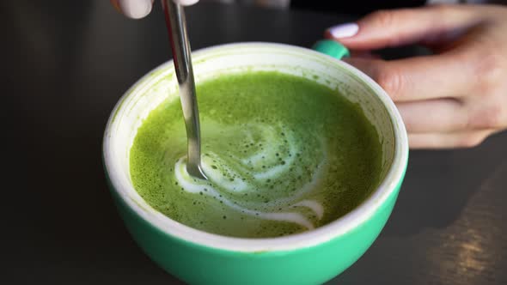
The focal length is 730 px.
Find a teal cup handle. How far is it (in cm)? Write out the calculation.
Location: (332, 48)
Edge pixels: (314, 44), (350, 54)
Apparent size = sqrt((350 - 314)^2 + (54 - 44)^2) = 37 px
Real size ≈ 1.5 cm
Distance = focal length * real size / apparent size = 730 * 1.5 / 37 = 29.6 cm
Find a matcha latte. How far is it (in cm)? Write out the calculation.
Location: (259, 157)
Edge pixels: (130, 166), (381, 150)
Apparent size = sqrt((381 - 130)^2 + (166 - 150)^2) = 252 px
Real size ≈ 9.7 cm
Distance = focal length * real size / apparent size = 730 * 9.7 / 252 = 28.1 cm
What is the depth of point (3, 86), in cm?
36.7
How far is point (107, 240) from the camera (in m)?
0.287
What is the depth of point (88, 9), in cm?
42.6
